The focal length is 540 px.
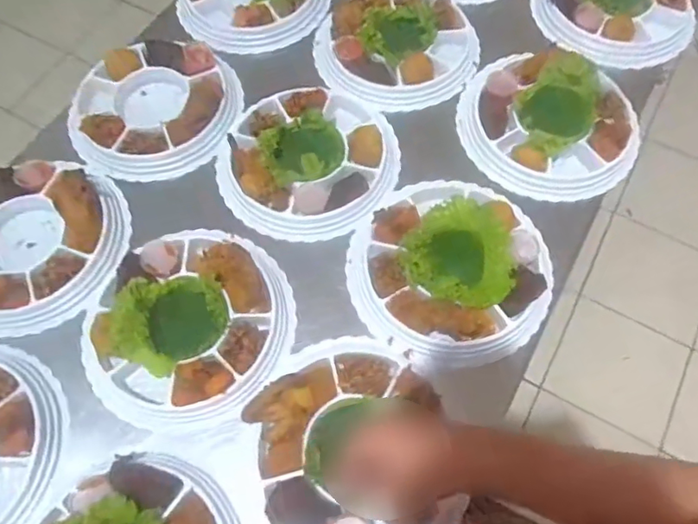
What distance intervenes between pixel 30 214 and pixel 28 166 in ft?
0.191

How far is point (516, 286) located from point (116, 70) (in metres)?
0.593

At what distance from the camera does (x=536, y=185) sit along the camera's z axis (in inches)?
26.38

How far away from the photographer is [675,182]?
5.215 ft

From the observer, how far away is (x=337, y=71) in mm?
740

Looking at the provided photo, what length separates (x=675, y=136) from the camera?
1803 millimetres

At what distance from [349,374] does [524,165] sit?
1.117 ft

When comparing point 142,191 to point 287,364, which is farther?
point 142,191

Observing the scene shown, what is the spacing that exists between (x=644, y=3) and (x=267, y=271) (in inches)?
26.63

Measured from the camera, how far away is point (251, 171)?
0.658 m

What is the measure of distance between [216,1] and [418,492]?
0.711 m

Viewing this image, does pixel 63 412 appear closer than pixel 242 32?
Yes

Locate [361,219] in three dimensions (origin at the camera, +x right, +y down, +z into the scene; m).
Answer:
(0.015, -0.052, 0.662)

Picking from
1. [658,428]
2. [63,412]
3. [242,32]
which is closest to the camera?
[63,412]

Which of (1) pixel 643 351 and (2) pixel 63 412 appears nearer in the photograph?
(2) pixel 63 412

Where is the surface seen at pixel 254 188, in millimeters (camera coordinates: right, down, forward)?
(-114, -88, 653)

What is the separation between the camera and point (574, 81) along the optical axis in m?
0.702

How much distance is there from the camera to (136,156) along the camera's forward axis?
0.686 meters

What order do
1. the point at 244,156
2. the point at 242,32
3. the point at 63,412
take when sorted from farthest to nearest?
the point at 242,32 → the point at 244,156 → the point at 63,412

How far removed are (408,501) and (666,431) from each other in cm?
123.3

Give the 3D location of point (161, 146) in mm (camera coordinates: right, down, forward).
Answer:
(-239, -147, 693)

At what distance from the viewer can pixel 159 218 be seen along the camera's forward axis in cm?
68.1

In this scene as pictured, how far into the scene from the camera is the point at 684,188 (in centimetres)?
158.8
